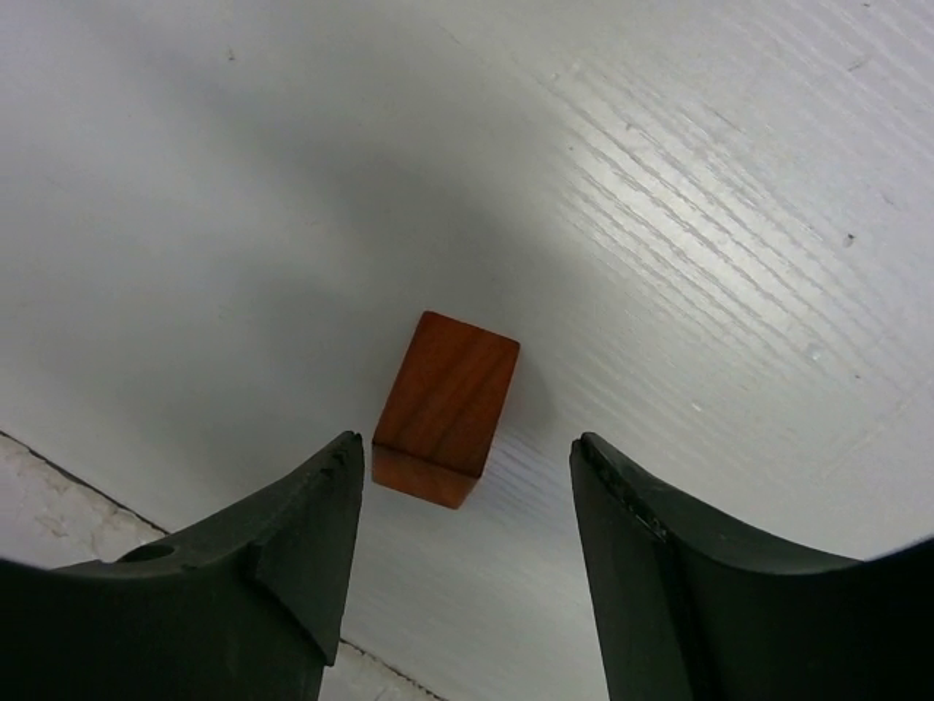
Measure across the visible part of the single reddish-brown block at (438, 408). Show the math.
Physical span ≈ 3.0 cm
Edges: (390, 393), (496, 428)
Span in the image = √((496 - 390)² + (428 - 393)²) = 112 px
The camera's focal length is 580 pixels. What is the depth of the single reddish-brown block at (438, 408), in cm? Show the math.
Depth = focal length · physical span / span in the image = 580 · 3.0 / 112 = 15.5 cm
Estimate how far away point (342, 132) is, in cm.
15.0
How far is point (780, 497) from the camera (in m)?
0.17
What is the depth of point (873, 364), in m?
0.16
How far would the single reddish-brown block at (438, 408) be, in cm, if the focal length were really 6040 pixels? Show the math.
Depth = focal length · physical span / span in the image = 6040 · 3.0 / 112 = 161.8 cm
